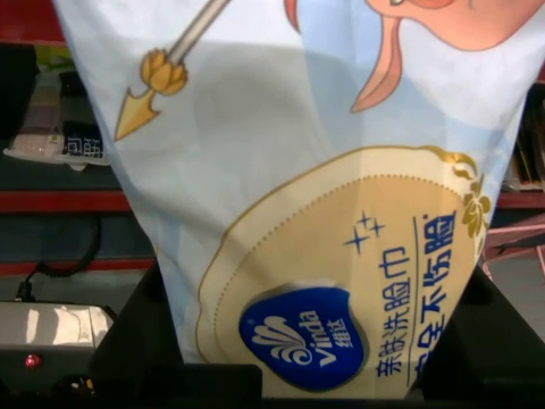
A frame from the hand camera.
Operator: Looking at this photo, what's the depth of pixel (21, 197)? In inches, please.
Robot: 24.8 inches
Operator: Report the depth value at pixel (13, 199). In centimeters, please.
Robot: 63.2 centimeters
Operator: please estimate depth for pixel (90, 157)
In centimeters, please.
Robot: 62.3 centimeters
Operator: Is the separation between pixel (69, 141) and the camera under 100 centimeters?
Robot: yes
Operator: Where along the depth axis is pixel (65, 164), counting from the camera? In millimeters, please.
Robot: 645 millimeters
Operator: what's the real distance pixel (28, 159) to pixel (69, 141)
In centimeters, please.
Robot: 8.7 centimeters
